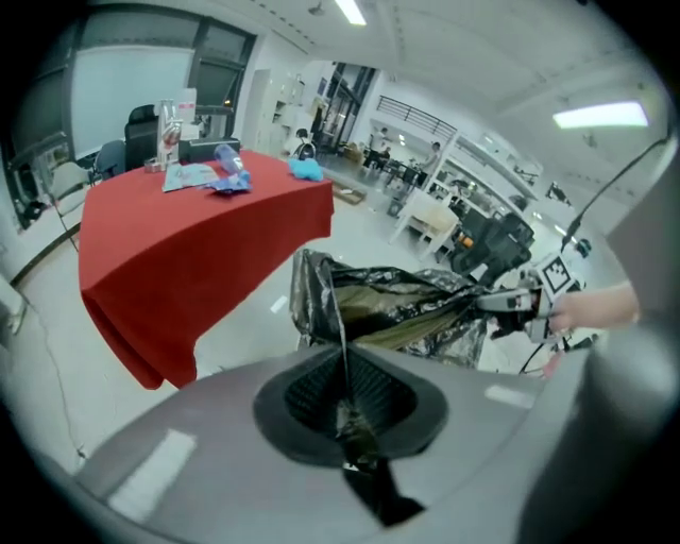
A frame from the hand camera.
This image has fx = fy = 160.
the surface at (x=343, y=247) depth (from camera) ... 180 cm
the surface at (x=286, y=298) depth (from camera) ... 109 cm
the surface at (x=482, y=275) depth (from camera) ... 123 cm
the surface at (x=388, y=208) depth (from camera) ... 319 cm
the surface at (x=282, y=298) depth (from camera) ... 108 cm
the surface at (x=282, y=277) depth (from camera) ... 120 cm
